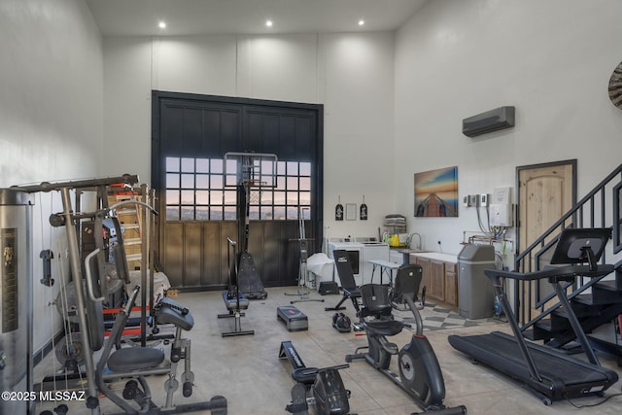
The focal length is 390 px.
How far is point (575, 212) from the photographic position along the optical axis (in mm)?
4859

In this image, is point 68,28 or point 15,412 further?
point 68,28

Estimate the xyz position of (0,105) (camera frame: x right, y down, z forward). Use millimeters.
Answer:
(-2687, -883, 3355)

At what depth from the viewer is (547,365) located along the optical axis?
3.64m

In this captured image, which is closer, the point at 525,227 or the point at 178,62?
the point at 525,227

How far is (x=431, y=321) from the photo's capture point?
5.85 m

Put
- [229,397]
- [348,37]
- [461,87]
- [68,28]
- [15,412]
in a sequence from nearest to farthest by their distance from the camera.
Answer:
[15,412]
[229,397]
[68,28]
[461,87]
[348,37]

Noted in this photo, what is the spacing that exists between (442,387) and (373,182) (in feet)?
20.9

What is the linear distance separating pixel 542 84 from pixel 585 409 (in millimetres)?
4218

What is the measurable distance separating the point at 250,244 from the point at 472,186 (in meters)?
4.57

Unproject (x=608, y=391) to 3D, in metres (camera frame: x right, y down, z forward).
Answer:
(2.71, 1.67, 3.53)

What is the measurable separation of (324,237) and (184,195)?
10.3 feet

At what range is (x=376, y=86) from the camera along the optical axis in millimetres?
9070

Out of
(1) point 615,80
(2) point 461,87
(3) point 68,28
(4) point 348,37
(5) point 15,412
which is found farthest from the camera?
(4) point 348,37

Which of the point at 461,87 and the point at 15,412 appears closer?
the point at 15,412

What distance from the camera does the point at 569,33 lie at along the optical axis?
201 inches

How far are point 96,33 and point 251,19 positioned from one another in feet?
9.27

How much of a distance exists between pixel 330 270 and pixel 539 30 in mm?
5373

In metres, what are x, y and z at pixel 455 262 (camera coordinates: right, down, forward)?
(2.37, 0.91, 6.36)

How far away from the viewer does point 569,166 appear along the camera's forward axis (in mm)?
5098

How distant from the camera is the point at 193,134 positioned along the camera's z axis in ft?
26.6

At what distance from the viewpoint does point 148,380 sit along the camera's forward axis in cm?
374

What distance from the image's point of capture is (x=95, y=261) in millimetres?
2787
